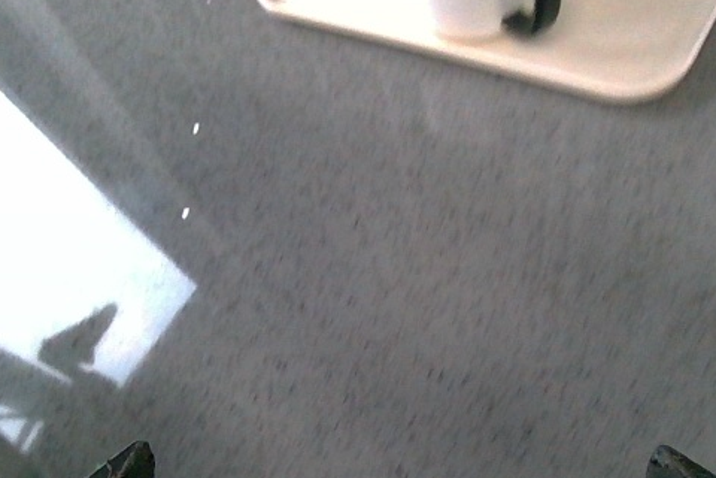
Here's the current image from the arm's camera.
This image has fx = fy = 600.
Is the statement 'the handle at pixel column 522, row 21 is to the right of the gripper, as the camera sees it' true or false? True
Starting at the middle of the photo, does the path to the handle head away from or towards the right border? Towards
